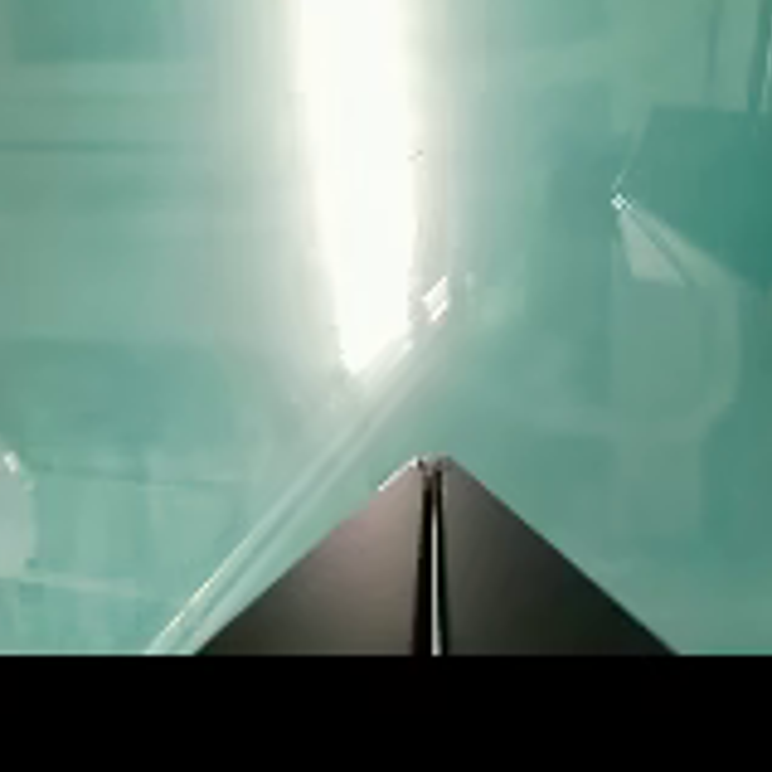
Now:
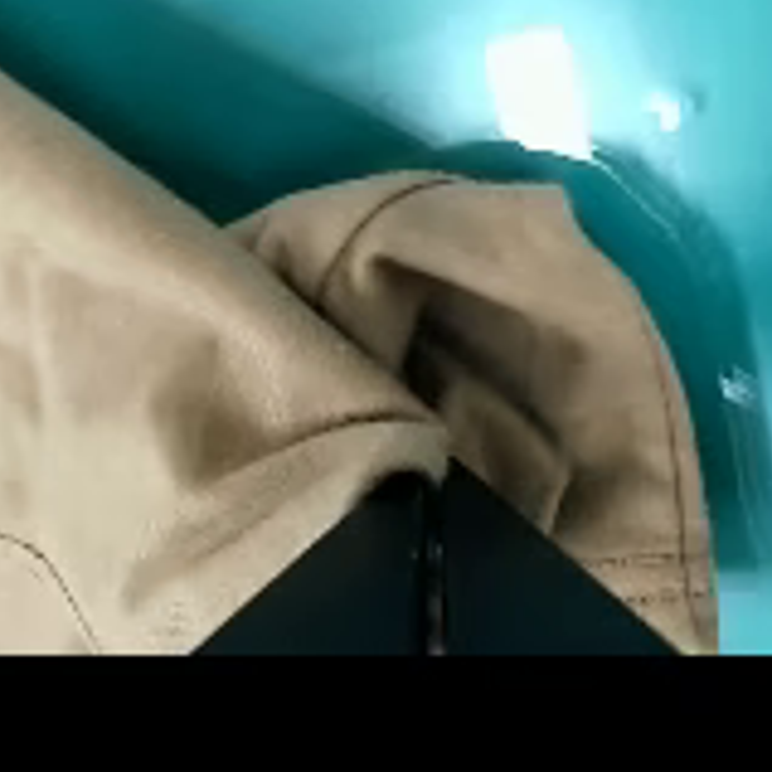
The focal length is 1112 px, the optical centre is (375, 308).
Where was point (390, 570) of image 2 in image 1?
on the gripper
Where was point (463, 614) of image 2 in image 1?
on the gripper
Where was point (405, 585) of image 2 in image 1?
on the gripper
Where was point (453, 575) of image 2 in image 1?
on the gripper
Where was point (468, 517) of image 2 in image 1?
on the gripper
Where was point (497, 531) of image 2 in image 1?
on the gripper
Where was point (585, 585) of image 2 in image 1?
on the gripper
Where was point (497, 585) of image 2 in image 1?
on the gripper
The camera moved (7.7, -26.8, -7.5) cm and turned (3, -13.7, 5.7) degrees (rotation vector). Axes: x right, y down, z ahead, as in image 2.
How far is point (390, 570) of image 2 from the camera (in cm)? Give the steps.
Match in image 1: it moves with the camera, so can't triangulate
Estimated depth ~ 12.6 cm
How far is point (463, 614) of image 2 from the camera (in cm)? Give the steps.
Match in image 1: it moves with the camera, so can't triangulate
Estimated depth ~ 11.8 cm
